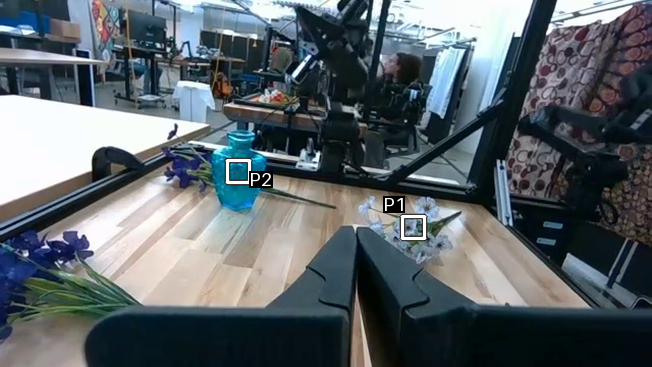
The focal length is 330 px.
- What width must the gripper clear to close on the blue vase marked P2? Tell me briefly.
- Just about 0.082 m.
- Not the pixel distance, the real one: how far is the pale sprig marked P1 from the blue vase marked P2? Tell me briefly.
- Roughly 0.276 m in a straight line.
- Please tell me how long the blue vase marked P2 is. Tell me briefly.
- Approximately 0.133 m.
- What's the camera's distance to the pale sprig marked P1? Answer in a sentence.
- Its depth is about 0.449 m.
